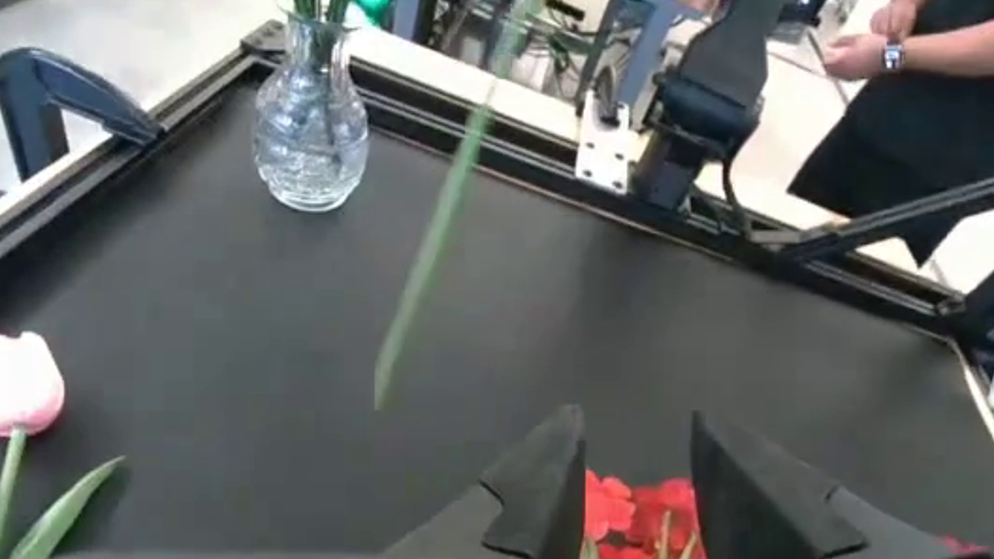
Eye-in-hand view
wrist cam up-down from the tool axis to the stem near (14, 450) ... Down 8 centimeters.
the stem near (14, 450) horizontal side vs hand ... Left.
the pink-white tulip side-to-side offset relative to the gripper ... Left 25 centimeters.
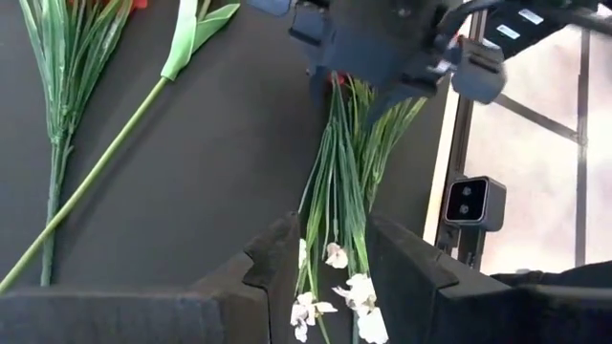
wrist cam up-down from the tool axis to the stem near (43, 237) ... Down 6 centimeters.
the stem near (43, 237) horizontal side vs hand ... Left.
